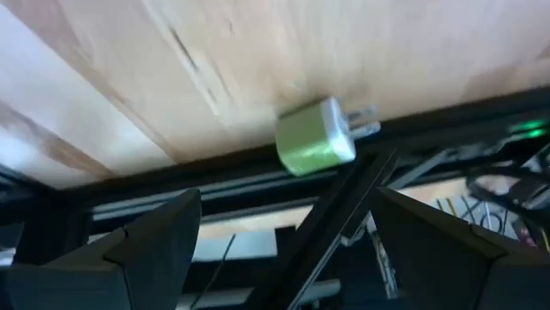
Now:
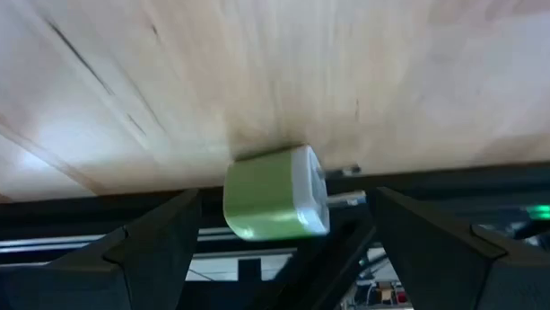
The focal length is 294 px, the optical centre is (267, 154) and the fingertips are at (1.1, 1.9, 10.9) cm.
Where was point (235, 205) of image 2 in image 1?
[285, 146]
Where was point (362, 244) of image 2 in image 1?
[380, 171]
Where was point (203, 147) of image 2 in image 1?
[257, 110]
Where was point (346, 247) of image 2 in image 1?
[368, 175]
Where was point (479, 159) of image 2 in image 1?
[467, 95]
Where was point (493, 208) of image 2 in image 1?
[484, 132]
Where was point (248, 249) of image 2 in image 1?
[297, 192]
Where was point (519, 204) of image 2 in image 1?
[504, 126]
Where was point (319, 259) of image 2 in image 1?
[349, 184]
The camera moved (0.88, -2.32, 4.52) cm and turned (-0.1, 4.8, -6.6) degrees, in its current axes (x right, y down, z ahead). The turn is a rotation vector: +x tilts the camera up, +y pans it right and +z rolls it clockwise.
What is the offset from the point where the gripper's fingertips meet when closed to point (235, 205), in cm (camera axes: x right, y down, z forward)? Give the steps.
Match in image 1: (285, 146)
Lens distortion: small
With the camera's turn undone = (285, 146) rotated by (0.1, -4.8, 6.6) degrees = (261, 146)
Parallax in y = 146 - 205 = -59 px
Pixels from centre = 146 - 154 = -8 px
Depth = (focal length · move down - pixels from centre · move ahead) / parallax = (294 · (-2.32) - (-8) · 4.52) / (-59) = (-682.08 - (-36.16)) / (-59) = -645.92 / (-59) = 10.9 cm
Right of the camera = (x - centre x) · depth / focal length = (235 - 267) · 10.9 / 294 = -1.2 cm
Down from the camera = (y - centre y) · depth / focal length = (205 - 154) · 10.9 / 294 = 1.9 cm
From the fingertips = (right, down, depth) - fingertips = (-1.2, 1.9, 10.9) - (1.1, 1.9, 10.9) = (-2.3, 0.0, 0.0) cm
Between the fingers? maybe
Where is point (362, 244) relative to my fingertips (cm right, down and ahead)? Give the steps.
Match in image 1: (380, 171)
Lens distortion: small
With the camera's turn undone = (380, 171) rotated by (0.1, -4.8, 6.6) degrees = (350, 181)
Parallax in y = 181 - 244 = -63 px
Pixels from centre = 181 - 154 = 27 px
Depth = (focal length · move down - pixels from centre · move ahead) / parallax = (294 · (-2.32) - 27 · 4.52) / (-63) = (-682.08 - 122.04) / (-63) = -804.12 / (-63) = 12.8 cm
Right of the camera = (x - centre x) · depth / focal length = (362 - 267) · 12.8 / 294 = 4.1 cm
Down from the camera = (y - centre y) · depth / focal length = (244 - 154) · 12.8 / 294 = 3.9 cm
From the fingertips = (right, down, depth) - fingertips = (4.1, 3.9, 12.8) - (1.1, 1.9, 10.9) = (3.0, 2.0, 1.9) cm
Between the fingers? no
